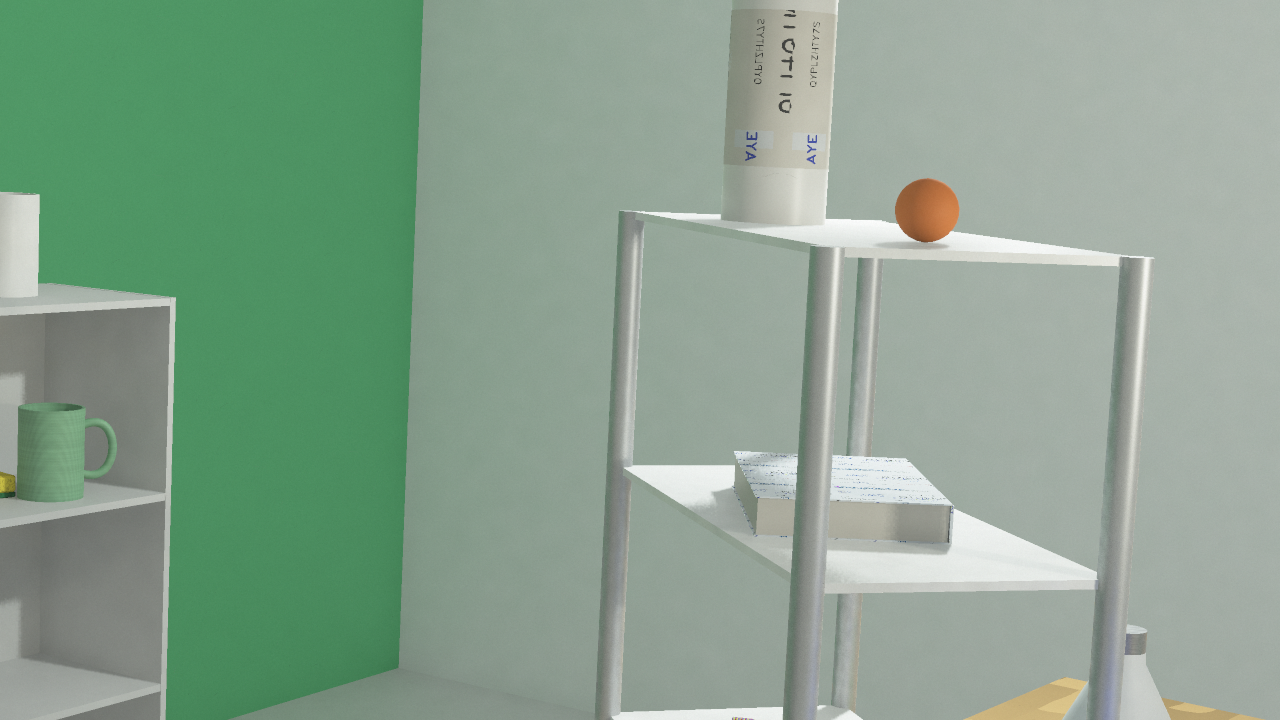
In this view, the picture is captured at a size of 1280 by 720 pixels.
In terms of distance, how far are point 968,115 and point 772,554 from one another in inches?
122.25

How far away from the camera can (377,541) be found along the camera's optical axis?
5.051 metres

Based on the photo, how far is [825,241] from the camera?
4.004 ft

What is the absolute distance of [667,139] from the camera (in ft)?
15.232

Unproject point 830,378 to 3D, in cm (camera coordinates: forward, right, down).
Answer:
(116.3, 10.9, 1.1)

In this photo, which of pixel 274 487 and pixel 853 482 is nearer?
pixel 853 482

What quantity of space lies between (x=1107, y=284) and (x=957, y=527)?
282.9cm

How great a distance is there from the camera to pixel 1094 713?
124.2 cm

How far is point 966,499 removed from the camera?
4305mm

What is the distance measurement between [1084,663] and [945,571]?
121.12 inches

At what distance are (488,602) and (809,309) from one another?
12.867 ft

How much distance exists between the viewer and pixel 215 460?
4.540 meters

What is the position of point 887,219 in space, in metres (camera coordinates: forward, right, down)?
(4.360, 0.530, -0.301)

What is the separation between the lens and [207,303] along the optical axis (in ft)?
14.665

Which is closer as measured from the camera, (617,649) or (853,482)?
(853,482)

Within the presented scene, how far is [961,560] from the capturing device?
4.185 feet

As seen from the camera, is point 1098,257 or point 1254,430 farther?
point 1254,430
